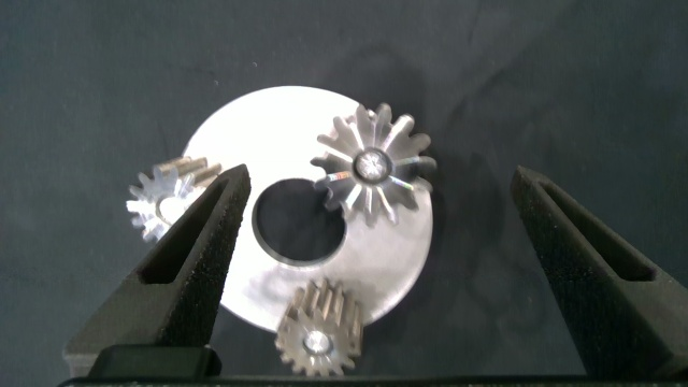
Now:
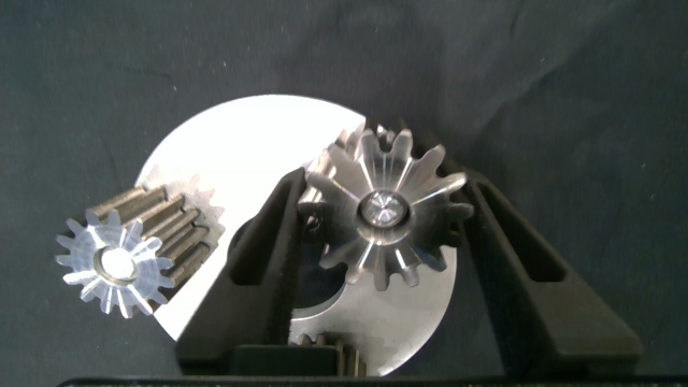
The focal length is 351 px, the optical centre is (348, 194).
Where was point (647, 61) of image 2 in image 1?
[570, 63]
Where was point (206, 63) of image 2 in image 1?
[242, 64]
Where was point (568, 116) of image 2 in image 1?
[514, 104]
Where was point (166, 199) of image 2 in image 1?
[206, 166]
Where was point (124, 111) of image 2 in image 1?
[176, 100]
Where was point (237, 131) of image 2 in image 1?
[263, 114]
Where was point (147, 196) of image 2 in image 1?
[193, 162]
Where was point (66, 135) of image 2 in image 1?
[130, 119]
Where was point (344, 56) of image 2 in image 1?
[345, 58]
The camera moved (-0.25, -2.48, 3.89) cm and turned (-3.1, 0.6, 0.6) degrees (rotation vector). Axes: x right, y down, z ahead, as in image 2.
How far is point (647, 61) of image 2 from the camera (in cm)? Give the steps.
In image 1: (570, 63)
Lens distortion: small
With the camera's turn undone = (570, 63) rotated by (3.1, -0.6, -0.6) degrees = (568, 39)
Disparity in x = 568 − 647 = -79 px
Pixels from centre = 568 − 348 = 220 px
Depth = (focal length × move right − pixels from centre × move ahead) ÷ disparity = (351 × (-0.25) − 220 × 3.89) ÷ (-79) = (-87.75 − 855.8) ÷ (-79) = -943.55 ÷ (-79) = 11.9 cm
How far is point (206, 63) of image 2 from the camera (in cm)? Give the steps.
In image 1: (242, 64)
Lens distortion: small
With the camera's turn undone = (242, 64) rotated by (3.1, -0.6, -0.6) degrees = (234, 43)
Disparity in x = 234 − 206 = 28 px
Pixels from centre = 234 − 348 = -114 px
Depth = (focal length × move right − pixels from centre × move ahead) ÷ disparity = (351 × (-0.25) − (-114) × 3.89) ÷ 28 = (-87.75 − (-443.46)) ÷ 28 = 355.71 ÷ 28 = 12.7 cm
